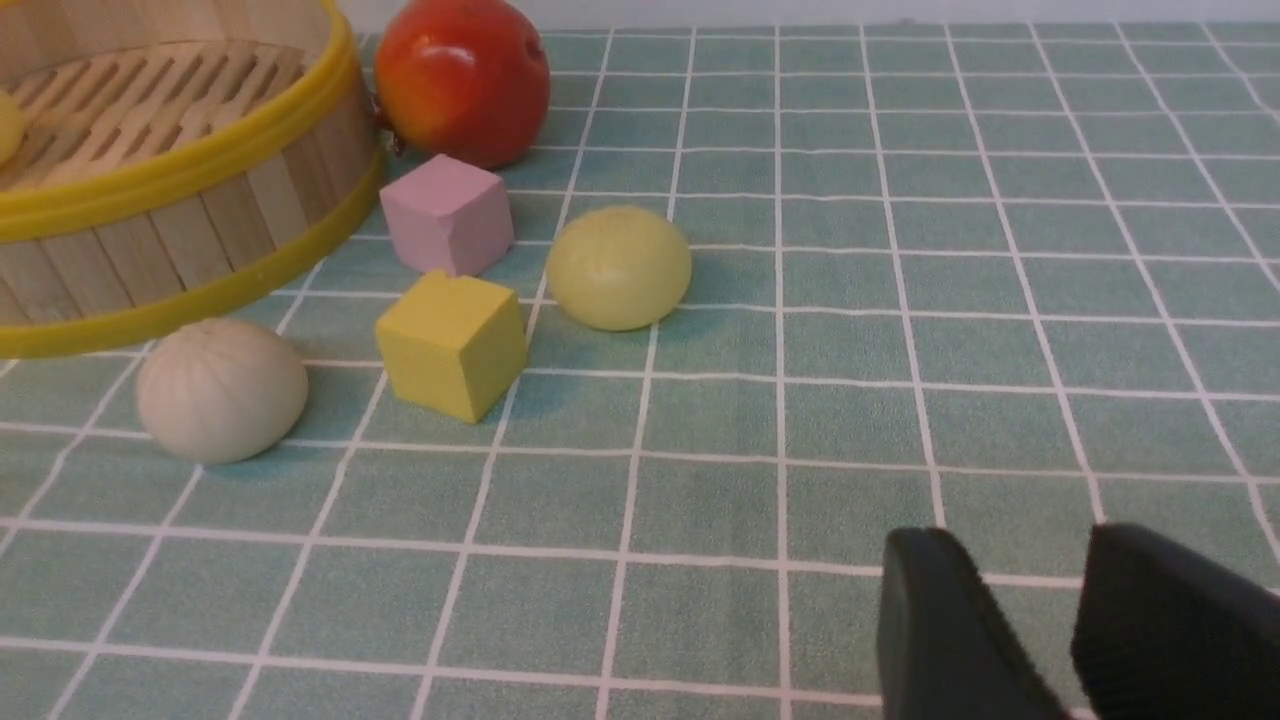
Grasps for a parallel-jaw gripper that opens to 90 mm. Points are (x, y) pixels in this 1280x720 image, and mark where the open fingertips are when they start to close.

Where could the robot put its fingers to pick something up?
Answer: [[131, 445], [332, 387]]

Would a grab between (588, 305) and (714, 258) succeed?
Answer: No

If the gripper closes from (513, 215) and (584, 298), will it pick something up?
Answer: No

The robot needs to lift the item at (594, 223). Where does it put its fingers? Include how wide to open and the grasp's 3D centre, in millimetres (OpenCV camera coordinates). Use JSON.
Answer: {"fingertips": [[533, 282], [709, 304]], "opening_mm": 70, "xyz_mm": [-15, -32, 347]}

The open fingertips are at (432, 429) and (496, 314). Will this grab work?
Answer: Yes

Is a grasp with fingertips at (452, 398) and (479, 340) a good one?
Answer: No

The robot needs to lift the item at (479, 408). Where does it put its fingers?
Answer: [[351, 401], [562, 327]]

